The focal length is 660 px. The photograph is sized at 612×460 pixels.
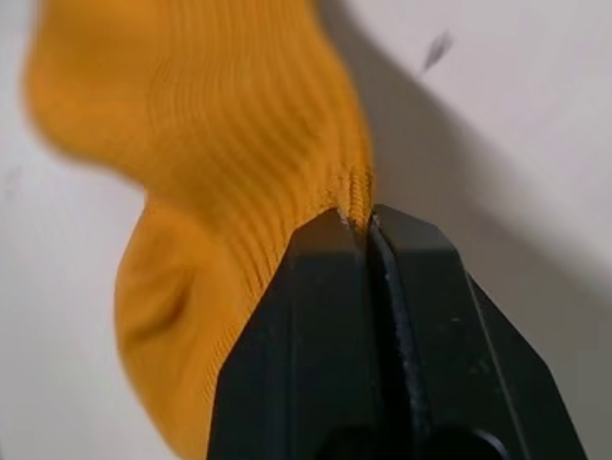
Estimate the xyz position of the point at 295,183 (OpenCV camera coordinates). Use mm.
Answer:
(-2, -9, 127)

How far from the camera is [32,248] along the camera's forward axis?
0.20m

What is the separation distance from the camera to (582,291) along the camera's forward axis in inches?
4.25

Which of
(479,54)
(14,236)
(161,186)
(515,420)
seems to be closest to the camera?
(515,420)

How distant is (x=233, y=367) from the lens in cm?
6.6

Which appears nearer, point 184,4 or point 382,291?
point 382,291

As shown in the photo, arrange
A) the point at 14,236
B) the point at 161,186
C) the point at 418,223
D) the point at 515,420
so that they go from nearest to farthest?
the point at 515,420 < the point at 418,223 < the point at 161,186 < the point at 14,236

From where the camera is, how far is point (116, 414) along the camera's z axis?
0.548ft

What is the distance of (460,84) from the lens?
0.411ft

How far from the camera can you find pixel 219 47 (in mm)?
149

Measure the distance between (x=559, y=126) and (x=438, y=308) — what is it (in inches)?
2.38

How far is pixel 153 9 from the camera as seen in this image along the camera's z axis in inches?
6.61

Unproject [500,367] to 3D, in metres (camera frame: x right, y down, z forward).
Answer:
(0.019, 0.013, 0.065)

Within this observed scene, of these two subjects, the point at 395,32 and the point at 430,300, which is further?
the point at 395,32

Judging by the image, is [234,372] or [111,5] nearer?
[234,372]

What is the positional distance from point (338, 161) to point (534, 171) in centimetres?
3.5

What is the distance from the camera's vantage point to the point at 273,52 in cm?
13.8

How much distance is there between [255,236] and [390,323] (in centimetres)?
6.5

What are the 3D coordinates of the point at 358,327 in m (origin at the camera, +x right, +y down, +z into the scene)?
(0.005, 0.010, 0.067)

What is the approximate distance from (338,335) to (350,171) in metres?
0.05

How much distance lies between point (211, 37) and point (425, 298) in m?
0.10

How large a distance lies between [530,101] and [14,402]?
0.16 metres

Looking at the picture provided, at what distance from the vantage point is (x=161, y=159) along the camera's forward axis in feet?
0.48
